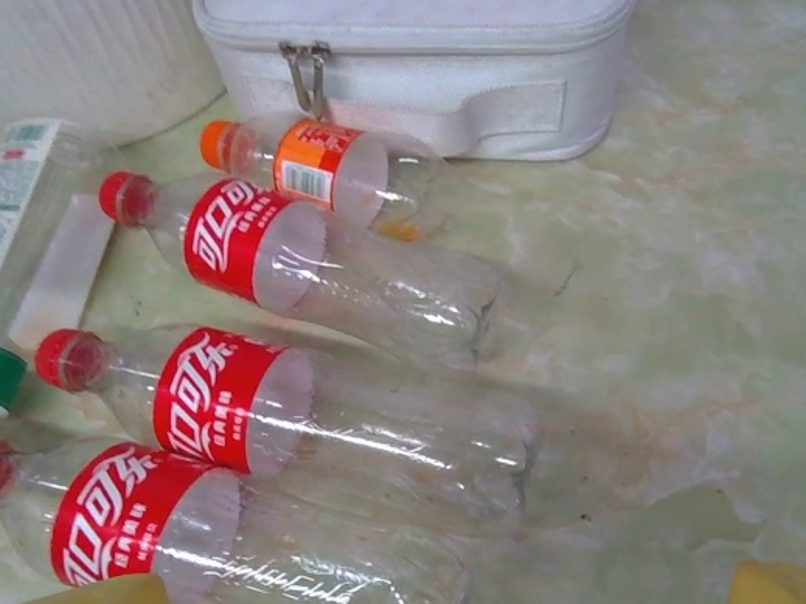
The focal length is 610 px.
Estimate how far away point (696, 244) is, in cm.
34.5
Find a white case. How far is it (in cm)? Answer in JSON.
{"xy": [479, 72], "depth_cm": 33.0}
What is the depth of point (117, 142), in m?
0.423
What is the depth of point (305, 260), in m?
0.296
